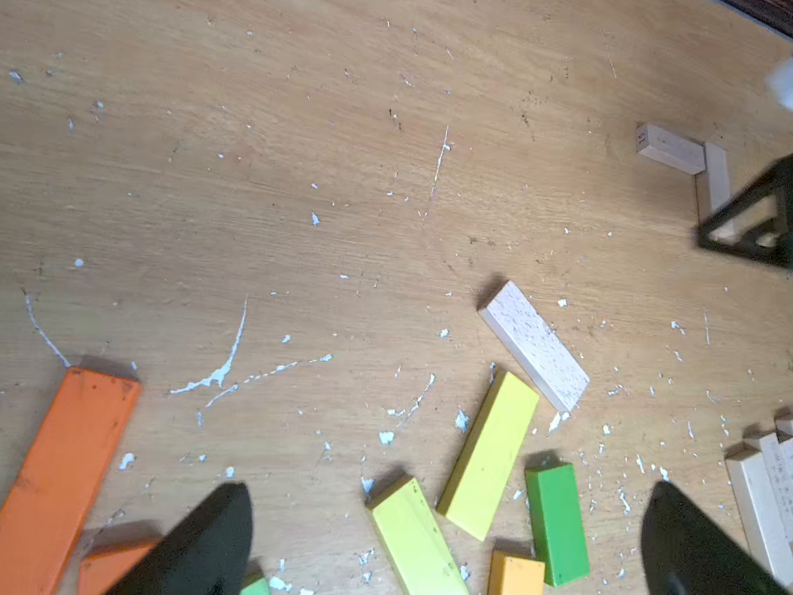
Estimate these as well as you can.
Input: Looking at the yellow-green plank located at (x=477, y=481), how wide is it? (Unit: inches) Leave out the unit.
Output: 1.3
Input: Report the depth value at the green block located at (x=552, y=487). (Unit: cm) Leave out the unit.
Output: 28.7
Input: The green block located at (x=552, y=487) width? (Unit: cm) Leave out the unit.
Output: 3.3
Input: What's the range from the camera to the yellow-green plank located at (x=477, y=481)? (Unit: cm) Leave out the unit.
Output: 26.9
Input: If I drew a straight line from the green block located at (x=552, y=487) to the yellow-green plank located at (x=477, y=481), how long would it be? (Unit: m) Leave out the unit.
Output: 0.055
